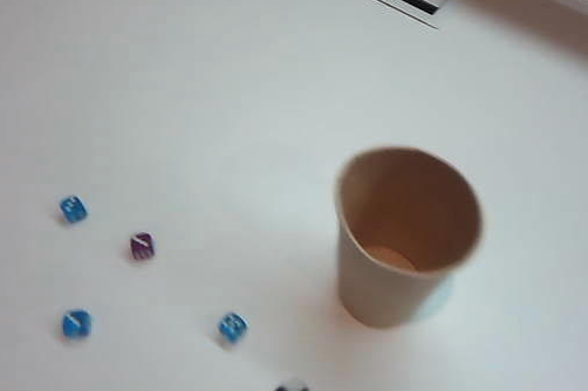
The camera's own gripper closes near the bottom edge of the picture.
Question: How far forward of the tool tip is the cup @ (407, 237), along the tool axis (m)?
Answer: I'd say 0.202 metres.

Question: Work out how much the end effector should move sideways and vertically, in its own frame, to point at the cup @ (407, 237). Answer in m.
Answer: It's 0.045 metres to the right and 0.120 metres down in the gripper's frame.

